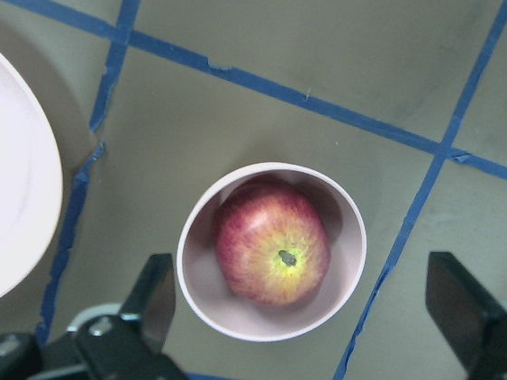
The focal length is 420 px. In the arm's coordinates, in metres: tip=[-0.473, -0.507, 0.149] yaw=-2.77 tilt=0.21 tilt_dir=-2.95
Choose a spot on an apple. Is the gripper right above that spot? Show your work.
Apple: pixel (272, 242)
Going straight down, the gripper lands at: (253, 180)
Gap right in the image: about 0.005 m
Gap up in the image: about -0.029 m
Image right, in the arm's axes = (cos(yaw), sin(yaw)) = (cos(-2.77), sin(-2.77)) = (-0.932, -0.363)
Image up, in the arm's axes = (-sin(yaw), cos(yaw)) = (0.363, -0.932)
Move = gap right * image right + gap up * image up = 0.005 * (-0.932, -0.363) + (-0.029) * (0.363, -0.932) = (-0.015, 0.025) m
Target = tip + move = (-0.473, -0.507) + (-0.015, 0.025) = (-0.488, -0.482) m
Length of the move = sqrt((-0.015)^2 + 0.025^2) = 0.029 m
Lined up (within 0.02 m)? 0.029 >= 0.02, so no
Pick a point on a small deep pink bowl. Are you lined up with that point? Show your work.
Small deep pink bowl: pixel (234, 316)
Going straight down, the gripper lands at: (253, 180)
Gap right in the image: about -0.018 m
Gap up in the image: about -0.087 m
Image right, in the arm's axes = (cos(yaw), sin(yaw)) = (cos(-2.77), sin(-2.77)) = (-0.932, -0.363)
Image up, in the arm's axes = (-sin(yaw), cos(yaw)) = (0.363, -0.932)
Move = gap right * image right + gap up * image up = -0.018 * (-0.932, -0.363) + (-0.087) * (0.363, -0.932) = (-0.015, 0.088) m
Target = tip + move = (-0.473, -0.507) + (-0.015, 0.088) = (-0.488, -0.419) m
Length of the move = sqrt((-0.015)^2 + 0.088^2) = 0.089 m
Lined up (within 0.02 m)? 0.089 >= 0.02, so no
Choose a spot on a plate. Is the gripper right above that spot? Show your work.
Plate: pixel (18, 179)
Going straight down, the gripper lands at: (253, 180)
Gap right in the image: about -0.146 m
Gap up in the image: about 0.005 m
Image right, in the arm's axes = (cos(yaw), sin(yaw)) = (cos(-2.77), sin(-2.77)) = (-0.932, -0.363)
Image up, in the arm's axes = (-sin(yaw), cos(yaw)) = (0.363, -0.932)
Move = gap right * image right + gap up * image up = -0.146 * (-0.932, -0.363) + 0.005 * (0.363, -0.932) = (0.138, 0.048) m
Target = tip + move = (-0.473, -0.507) + (0.138, 0.048) = (-0.335, -0.459) m
Length of the move = sqrt(0.138^2 + 0.048^2) = 0.146 m
Lined up (within 0.02 m)? 0.146 >= 0.02, so no
